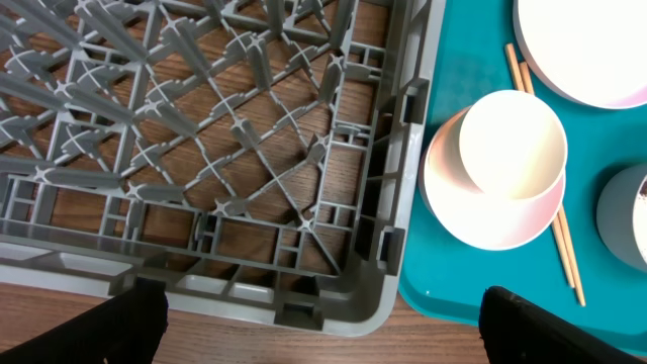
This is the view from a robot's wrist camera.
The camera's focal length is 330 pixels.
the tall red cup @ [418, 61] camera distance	no tall red cup in view
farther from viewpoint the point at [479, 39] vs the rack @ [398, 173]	the point at [479, 39]
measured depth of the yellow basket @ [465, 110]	no yellow basket in this image
